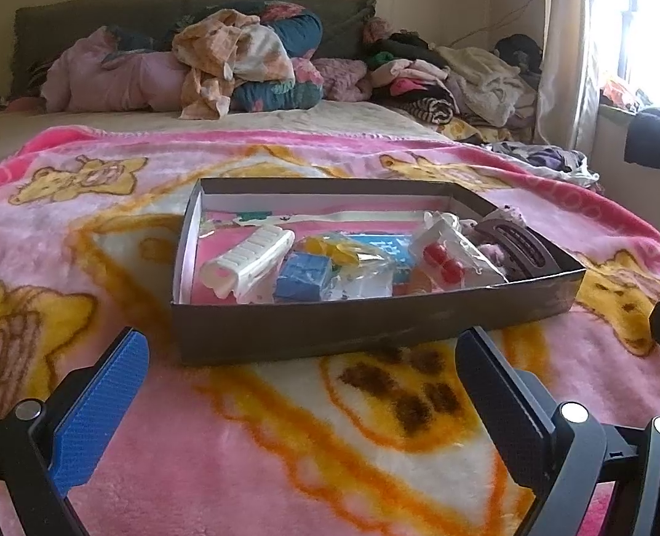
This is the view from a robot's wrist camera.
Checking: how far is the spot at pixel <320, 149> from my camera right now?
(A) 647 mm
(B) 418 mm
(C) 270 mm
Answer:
(A) 647 mm
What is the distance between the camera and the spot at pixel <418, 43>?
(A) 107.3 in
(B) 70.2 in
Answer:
(B) 70.2 in
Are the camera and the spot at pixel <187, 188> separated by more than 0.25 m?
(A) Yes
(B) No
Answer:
(A) Yes
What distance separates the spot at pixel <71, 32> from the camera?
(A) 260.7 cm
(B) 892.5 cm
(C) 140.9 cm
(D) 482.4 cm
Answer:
(C) 140.9 cm
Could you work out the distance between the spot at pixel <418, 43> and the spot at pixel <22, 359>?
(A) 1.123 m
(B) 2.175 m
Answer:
(B) 2.175 m
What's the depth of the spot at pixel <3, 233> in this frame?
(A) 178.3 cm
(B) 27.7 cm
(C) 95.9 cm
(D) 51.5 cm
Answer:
(B) 27.7 cm
